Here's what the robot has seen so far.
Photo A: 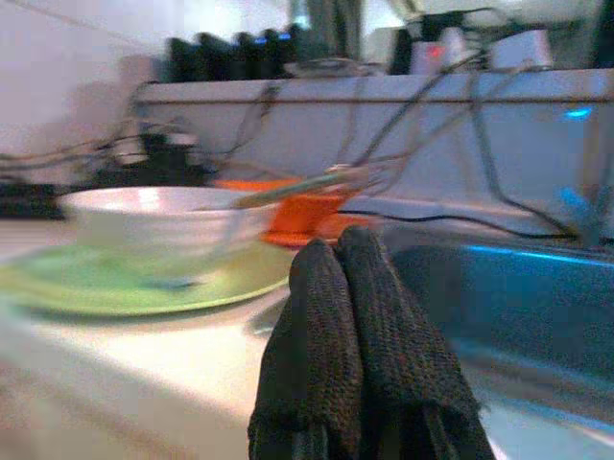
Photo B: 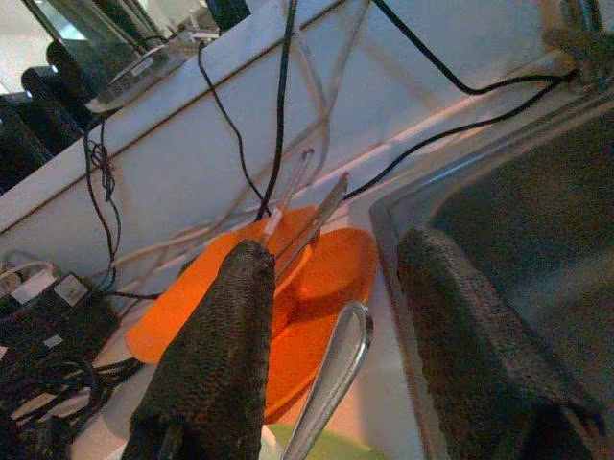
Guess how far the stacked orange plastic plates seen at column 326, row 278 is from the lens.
336mm
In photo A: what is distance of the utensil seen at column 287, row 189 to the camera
251mm
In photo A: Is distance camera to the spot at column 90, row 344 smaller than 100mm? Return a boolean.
false
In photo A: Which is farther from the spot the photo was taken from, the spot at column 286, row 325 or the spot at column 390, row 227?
the spot at column 390, row 227
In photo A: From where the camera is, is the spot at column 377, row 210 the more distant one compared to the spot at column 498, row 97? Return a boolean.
true
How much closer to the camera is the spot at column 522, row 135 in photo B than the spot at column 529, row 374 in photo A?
126mm
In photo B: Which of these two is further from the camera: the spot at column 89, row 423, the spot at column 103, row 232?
the spot at column 103, row 232
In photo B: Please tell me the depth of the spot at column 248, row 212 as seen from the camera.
467mm
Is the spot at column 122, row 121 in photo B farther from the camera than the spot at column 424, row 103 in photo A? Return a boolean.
false
